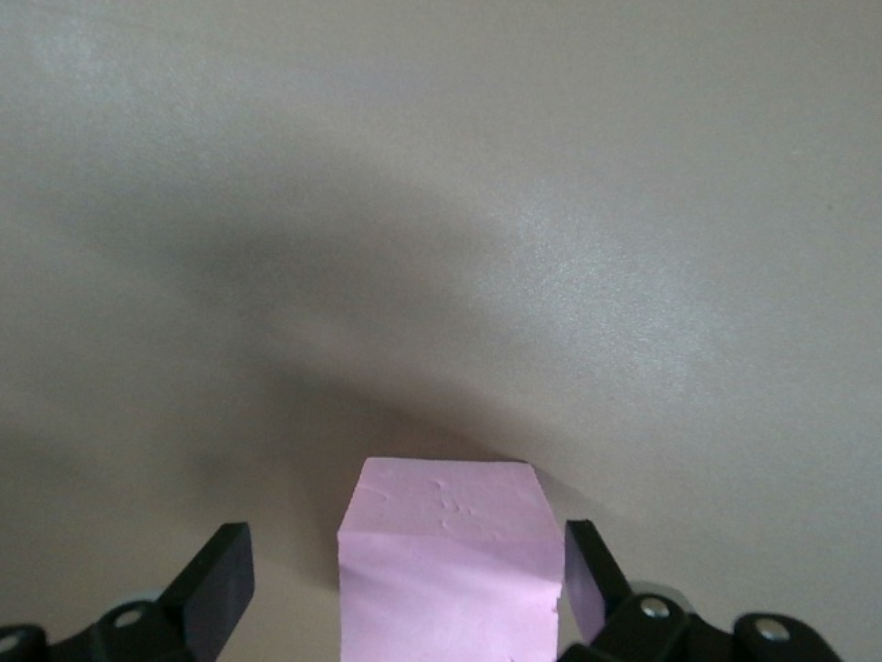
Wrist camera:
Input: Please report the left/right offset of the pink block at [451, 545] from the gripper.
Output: Right by 12 mm.
